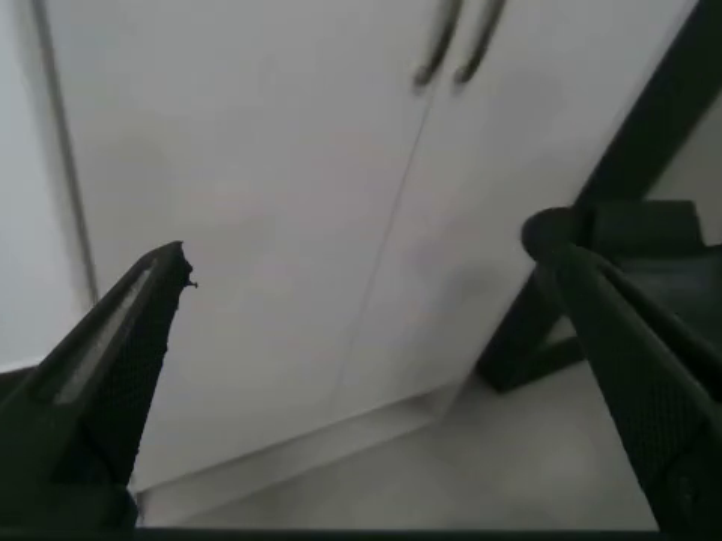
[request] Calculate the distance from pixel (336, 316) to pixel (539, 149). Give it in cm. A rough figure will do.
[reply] 21 cm
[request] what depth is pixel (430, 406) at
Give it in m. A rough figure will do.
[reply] That's 0.73 m.
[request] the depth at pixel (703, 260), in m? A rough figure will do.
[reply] The depth is 0.24 m.
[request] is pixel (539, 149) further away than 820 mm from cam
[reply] No.
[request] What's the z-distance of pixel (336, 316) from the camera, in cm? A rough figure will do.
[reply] Pixel (336, 316) sits about 38 cm away.
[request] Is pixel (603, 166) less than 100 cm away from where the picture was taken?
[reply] Yes.
